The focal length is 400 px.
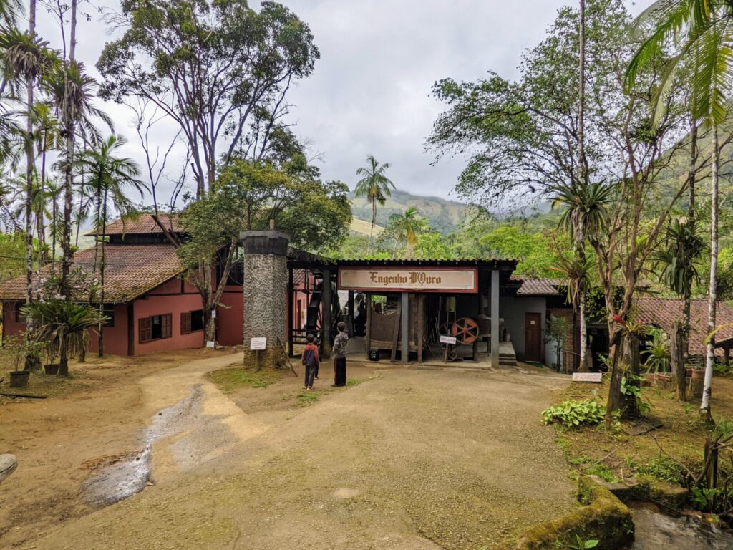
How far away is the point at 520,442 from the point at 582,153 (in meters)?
7.40

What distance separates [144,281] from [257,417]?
12.4m

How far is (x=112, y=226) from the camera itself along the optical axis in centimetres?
2366

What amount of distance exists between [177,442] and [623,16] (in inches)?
576

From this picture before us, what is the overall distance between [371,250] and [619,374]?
4059cm

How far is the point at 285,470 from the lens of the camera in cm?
524

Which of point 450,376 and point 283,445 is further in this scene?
point 450,376

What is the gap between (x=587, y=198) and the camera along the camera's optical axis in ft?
27.2

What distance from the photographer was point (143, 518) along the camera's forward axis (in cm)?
415

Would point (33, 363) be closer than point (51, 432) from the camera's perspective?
No

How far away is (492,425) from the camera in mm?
7016

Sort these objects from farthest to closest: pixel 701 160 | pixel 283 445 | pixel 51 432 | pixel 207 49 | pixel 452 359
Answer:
pixel 207 49
pixel 452 359
pixel 701 160
pixel 51 432
pixel 283 445

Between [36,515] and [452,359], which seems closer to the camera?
[36,515]

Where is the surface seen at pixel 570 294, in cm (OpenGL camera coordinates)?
(523, -51, -1014)

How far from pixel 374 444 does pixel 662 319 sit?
708 inches

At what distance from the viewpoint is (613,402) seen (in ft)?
22.7

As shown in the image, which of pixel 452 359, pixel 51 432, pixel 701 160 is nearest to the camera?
pixel 51 432

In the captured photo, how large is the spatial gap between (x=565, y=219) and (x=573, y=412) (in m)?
4.44

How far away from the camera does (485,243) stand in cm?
3184

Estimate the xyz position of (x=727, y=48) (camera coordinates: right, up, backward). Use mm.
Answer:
(4763, 2988, -5211)

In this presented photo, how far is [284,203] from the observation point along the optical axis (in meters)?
14.9

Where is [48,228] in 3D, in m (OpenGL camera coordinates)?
(-16.50, 2.39, -20.48)

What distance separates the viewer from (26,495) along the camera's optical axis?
4.92 metres
